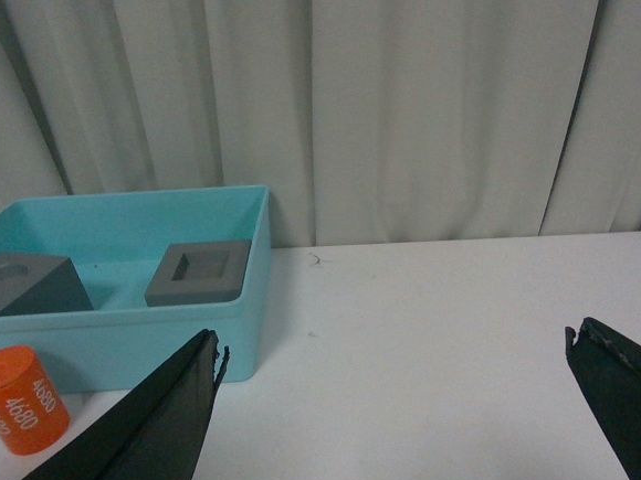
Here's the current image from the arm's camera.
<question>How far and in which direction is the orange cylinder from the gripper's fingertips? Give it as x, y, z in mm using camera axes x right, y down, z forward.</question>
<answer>(-253, 120, 240)</answer>
